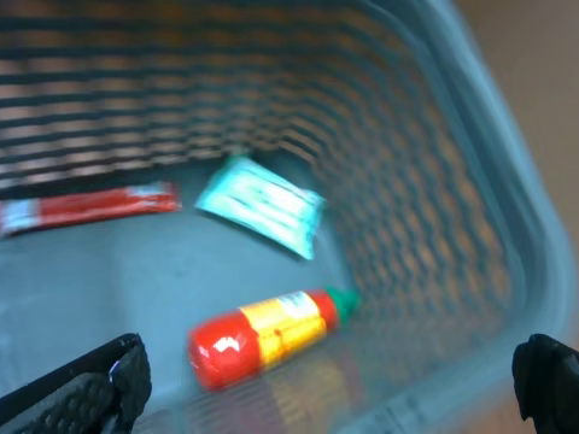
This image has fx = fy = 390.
**Question:** The bottle — how wide is it in reality? Use centimeters.
**Answer:** Around 5.7 centimetres, I'd say.

**Question:** Calculate the distance from the long red wrapper at column 13, row 217 to the bottle at column 252, row 336. Use centimeters.
**Answer:** My estimate is 23.6 centimetres.

**Question:** wondering how long the bottle is
Use centimeters.
**Answer:** Best guess, 18.1 centimetres.

